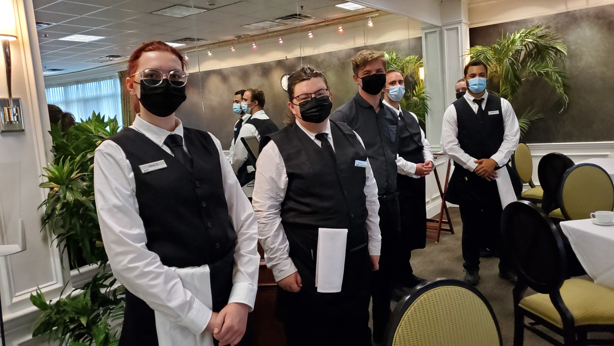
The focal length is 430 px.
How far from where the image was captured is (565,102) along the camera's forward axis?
6.10m

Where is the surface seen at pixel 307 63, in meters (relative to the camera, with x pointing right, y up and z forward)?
(0.00, 1.15, 4.48)

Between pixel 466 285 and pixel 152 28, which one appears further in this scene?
pixel 152 28

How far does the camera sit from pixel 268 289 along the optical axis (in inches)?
82.4

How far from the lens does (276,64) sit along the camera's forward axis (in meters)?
4.13

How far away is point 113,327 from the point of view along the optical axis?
6.95 feet

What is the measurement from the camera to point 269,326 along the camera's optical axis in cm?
208

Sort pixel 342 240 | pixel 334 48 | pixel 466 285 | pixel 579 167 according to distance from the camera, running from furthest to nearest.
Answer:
1. pixel 334 48
2. pixel 579 167
3. pixel 342 240
4. pixel 466 285

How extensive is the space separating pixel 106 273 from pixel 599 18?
6.72 m

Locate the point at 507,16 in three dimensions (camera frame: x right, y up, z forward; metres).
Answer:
(3.01, 2.34, 6.41)

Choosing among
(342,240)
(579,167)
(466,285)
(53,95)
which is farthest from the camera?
(579,167)

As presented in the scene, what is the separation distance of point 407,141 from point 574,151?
4.09m

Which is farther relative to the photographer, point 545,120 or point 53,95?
point 545,120

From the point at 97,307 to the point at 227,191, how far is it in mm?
1171

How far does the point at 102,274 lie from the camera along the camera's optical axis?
2291mm

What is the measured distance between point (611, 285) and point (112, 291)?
2.55m

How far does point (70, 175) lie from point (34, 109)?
40 cm

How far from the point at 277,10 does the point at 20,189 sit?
292 cm

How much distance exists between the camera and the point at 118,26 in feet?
9.39

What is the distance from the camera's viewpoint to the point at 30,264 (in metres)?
2.03

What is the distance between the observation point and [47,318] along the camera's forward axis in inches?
79.2

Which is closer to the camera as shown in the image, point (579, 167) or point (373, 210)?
point (373, 210)

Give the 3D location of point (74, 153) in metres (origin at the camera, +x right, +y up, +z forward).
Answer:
(-1.15, 0.10, 2.11)
